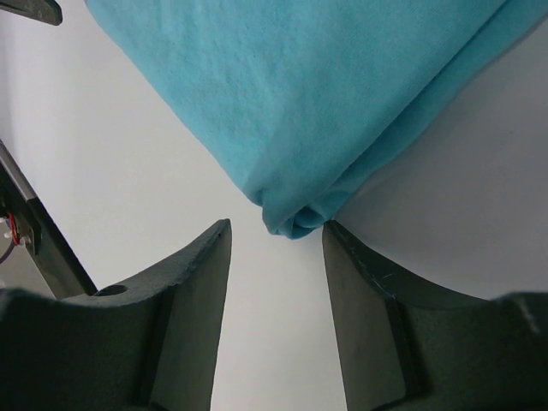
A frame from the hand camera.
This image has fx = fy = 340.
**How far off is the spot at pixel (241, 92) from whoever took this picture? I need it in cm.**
15.2 centimeters

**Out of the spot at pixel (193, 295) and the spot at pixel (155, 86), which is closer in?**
The spot at pixel (193, 295)

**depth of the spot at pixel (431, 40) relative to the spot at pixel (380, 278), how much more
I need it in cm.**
2.9 centimeters

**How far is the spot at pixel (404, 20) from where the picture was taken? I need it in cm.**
11.2 centimeters

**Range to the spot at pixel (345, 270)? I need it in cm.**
10.4 centimeters

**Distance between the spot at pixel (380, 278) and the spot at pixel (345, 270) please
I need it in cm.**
2.4 centimeters

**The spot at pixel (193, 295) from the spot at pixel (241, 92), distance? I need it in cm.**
9.8 centimeters

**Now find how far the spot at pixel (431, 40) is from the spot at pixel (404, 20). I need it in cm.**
1.1 centimeters

